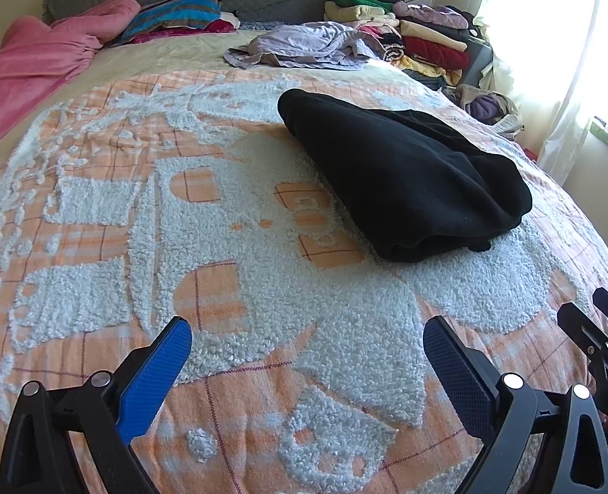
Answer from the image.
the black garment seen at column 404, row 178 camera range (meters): 0.19
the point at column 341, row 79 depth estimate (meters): 0.63
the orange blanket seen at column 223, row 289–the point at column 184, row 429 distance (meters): 0.09
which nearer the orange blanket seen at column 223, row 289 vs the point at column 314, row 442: point at column 314, row 442
